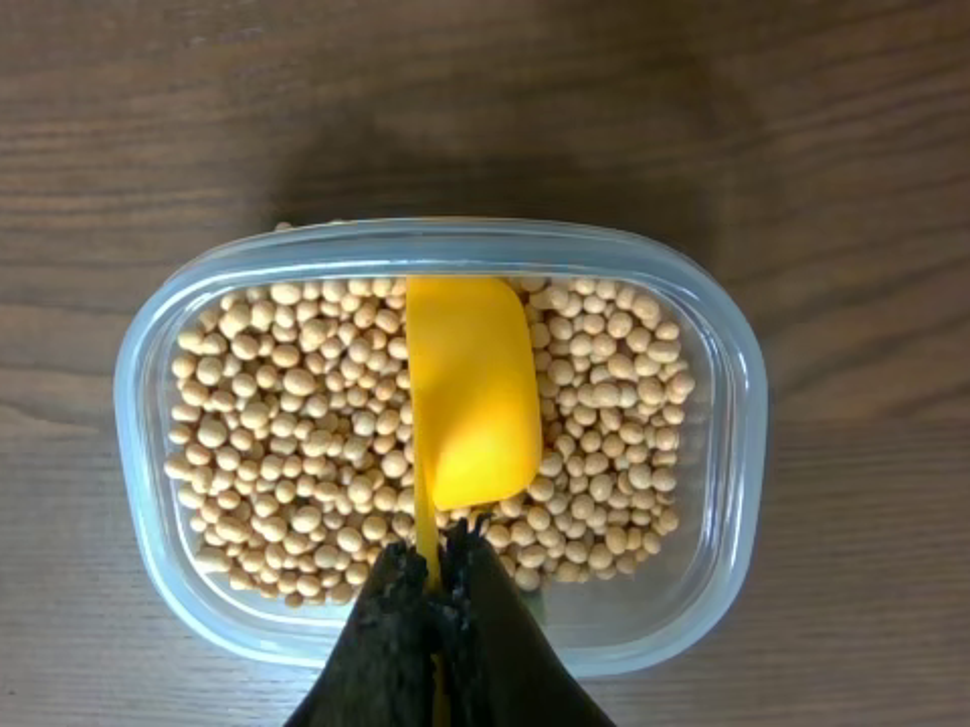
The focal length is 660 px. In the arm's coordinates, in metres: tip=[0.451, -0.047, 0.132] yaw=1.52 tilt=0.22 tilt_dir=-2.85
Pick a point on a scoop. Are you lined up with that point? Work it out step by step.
Scoop: at (473, 386)
Going straight down, the gripper lands at: (437, 448)
Offset right in the picture ≈ 0.008 m
Offset up in the picture ≈ 0.013 m
Picture right, in the arm's axes = (cos(yaw), sin(yaw)) = (cos(1.52), sin(1.52)) = (0.051, 0.999)
Picture up, in the arm's axes = (-sin(yaw), cos(yaw)) = (-0.999, 0.051)
Move = offset right * picture right + offset up * picture up = 0.008 * (0.051, 0.999) + 0.013 * (-0.999, 0.051) = (-0.013, 0.009) m
Target = tip + move = (0.451, -0.047) + (-0.013, 0.009) = (0.438, -0.038) m
Length of the move = sqrt((-0.013)^2 + 0.009^2) = 0.016 m
Lined up (within 0.02 m)? 0.016 < 0.02, so yes
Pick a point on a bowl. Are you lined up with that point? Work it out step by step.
Bowl: at (621, 622)
Going straight down, the gripper lands at: (437, 448)
Offset right in the picture ≈ 0.050 m
Offset up in the picture ≈ -0.054 m
Picture right, in the arm's axes = (cos(yaw), sin(yaw)) = (cos(1.52), sin(1.52)) = (0.051, 0.999)
Picture up, in the arm's axes = (-sin(yaw), cos(yaw)) = (-0.999, 0.051)
Move = offset right * picture right + offset up * picture up = 0.050 * (0.051, 0.999) + (-0.054) * (-0.999, 0.051) = (0.056, 0.047) m
Target = tip + move = (0.451, -0.047) + (0.056, 0.047) = (0.507, 0.000) m
Length of the move = sqrt(0.056^2 + 0.047^2) = 0.073 m
Lined up (within 0.02 m)? 0.073 >= 0.02, so no
